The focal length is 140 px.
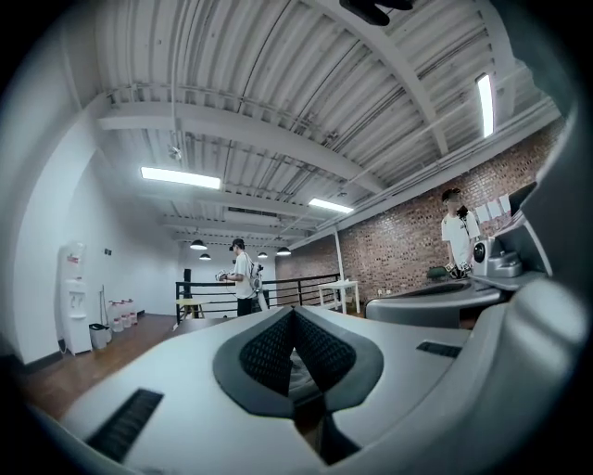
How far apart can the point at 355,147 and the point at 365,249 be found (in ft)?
9.31

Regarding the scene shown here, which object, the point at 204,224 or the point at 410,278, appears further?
the point at 204,224

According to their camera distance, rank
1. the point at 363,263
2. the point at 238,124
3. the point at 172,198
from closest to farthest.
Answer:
the point at 238,124 < the point at 172,198 < the point at 363,263

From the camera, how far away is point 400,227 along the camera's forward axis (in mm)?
3105

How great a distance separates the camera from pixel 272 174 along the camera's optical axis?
2789mm

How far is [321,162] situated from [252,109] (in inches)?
49.93

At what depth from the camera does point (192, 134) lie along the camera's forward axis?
1.57 m

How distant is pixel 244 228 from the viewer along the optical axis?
493.6cm

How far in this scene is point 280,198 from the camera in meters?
3.76

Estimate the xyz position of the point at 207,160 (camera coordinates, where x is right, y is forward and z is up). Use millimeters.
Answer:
(-1577, 2127, 1321)

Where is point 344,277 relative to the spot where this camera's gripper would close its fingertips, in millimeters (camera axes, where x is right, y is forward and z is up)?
(1638, 4327, -1432)

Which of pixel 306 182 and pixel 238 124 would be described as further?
pixel 306 182

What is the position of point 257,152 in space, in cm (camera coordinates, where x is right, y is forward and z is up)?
(-64.2, 216.8, 137.8)

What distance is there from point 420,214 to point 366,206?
1.49 metres

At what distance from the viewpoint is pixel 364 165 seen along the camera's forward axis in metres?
2.67

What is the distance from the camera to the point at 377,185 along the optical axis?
115.49 inches

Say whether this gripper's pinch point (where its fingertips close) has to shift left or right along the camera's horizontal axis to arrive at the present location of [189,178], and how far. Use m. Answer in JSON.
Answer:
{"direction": "left", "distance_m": 1.537}

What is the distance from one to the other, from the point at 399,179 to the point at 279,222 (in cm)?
371.1

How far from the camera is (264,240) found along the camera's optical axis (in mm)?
6193

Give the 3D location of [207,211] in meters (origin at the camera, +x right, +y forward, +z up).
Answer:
(-2.716, 3.931, 0.663)

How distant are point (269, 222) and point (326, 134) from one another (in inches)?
116.61

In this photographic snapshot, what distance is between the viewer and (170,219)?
374.8 cm

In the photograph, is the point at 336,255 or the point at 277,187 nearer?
the point at 277,187

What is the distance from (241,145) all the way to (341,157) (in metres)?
1.76

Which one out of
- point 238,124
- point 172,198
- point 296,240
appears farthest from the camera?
point 296,240

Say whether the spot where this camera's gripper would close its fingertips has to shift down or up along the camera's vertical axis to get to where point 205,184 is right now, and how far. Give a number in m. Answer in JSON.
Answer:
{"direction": "up", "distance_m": 0.798}

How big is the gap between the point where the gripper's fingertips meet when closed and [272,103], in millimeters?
2181
